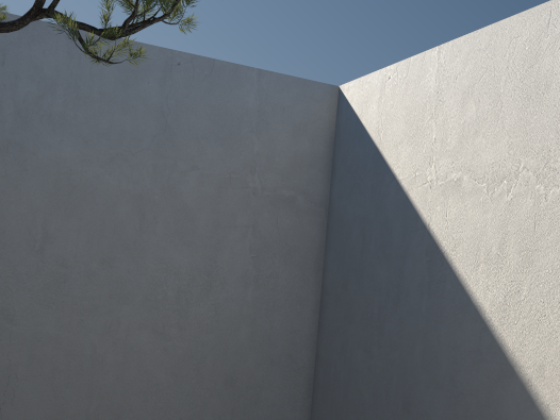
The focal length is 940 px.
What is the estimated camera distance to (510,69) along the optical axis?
196 inches

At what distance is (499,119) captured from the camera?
499 centimetres

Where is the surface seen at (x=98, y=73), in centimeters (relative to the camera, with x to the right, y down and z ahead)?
(-112, -83, 609)

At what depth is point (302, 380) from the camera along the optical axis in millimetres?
6500

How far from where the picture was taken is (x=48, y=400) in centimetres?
579

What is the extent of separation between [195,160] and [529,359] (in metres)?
2.75

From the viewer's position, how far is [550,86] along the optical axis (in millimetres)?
4650

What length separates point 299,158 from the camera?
6618 mm

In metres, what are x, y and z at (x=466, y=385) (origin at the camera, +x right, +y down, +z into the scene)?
(0.99, 0.93, 4.90)

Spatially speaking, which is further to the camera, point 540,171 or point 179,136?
point 179,136

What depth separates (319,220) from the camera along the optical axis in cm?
665

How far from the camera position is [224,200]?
636 cm

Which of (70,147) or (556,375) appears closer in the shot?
(556,375)

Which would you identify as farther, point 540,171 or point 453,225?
point 453,225

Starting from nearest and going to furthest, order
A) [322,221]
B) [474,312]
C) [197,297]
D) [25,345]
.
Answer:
[474,312], [25,345], [197,297], [322,221]

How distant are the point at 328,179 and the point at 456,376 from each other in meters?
2.12

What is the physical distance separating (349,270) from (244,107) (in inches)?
51.1

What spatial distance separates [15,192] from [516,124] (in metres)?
2.98

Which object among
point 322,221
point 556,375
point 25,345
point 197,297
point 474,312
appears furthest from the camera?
point 322,221

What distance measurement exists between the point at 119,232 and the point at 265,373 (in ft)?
4.50

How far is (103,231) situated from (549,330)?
2.93 meters

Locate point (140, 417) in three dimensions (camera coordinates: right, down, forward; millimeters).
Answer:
(-907, 1334, 6010)

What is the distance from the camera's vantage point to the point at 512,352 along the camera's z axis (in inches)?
181
